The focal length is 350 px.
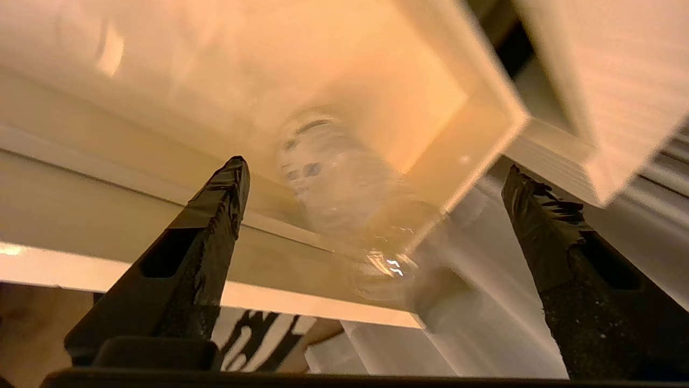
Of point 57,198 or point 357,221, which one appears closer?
point 57,198

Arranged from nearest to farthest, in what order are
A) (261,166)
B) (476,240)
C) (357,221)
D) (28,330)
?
(357,221), (261,166), (28,330), (476,240)

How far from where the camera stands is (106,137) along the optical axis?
0.202m

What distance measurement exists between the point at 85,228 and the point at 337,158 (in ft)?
0.474

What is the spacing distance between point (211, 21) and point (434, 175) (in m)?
0.246

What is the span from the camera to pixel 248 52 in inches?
9.63

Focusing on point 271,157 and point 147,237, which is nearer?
point 147,237

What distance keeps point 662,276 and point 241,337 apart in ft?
2.865

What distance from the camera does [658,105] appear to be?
31.4cm

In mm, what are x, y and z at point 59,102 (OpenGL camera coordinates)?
(-166, 53, -198)

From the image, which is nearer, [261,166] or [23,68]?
[23,68]

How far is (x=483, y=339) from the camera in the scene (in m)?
0.787

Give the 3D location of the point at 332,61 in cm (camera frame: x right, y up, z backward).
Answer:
(-1.1, 10.7, -27.8)

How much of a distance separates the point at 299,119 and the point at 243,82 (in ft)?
0.175

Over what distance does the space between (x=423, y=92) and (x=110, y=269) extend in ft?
0.962

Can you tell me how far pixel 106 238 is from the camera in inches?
5.94

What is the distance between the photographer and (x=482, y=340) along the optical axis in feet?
2.583

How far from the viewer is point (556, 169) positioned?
366mm

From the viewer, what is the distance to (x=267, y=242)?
238 millimetres

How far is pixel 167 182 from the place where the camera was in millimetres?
203

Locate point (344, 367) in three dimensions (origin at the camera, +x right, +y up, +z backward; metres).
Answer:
(-0.005, -0.494, -0.979)

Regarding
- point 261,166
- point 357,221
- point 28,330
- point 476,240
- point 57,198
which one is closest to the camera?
point 57,198

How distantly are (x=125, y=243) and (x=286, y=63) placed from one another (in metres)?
0.170
